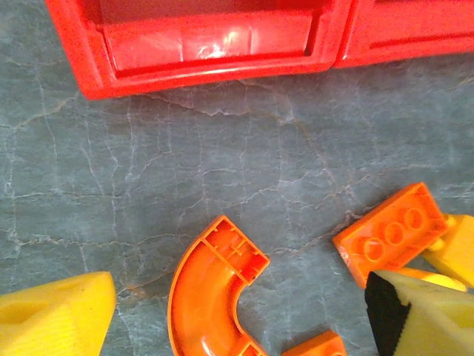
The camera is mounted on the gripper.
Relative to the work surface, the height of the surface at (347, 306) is 0.0 centimeters.
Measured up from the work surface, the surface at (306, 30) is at 4.2 centimeters.
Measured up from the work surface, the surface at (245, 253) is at 1.6 centimeters.
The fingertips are 5.9 centimeters off the work surface.
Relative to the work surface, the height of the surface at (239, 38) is 4.0 centimeters.
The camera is 15.4 centimeters above the work surface.
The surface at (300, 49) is 3.6 centimeters above the work surface.
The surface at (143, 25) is 4.5 centimeters above the work surface.
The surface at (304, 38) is 4.0 centimeters above the work surface.
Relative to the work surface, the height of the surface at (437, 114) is 0.0 centimeters.
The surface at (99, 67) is 3.9 centimeters above the work surface.
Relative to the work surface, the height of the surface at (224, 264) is 1.6 centimeters.
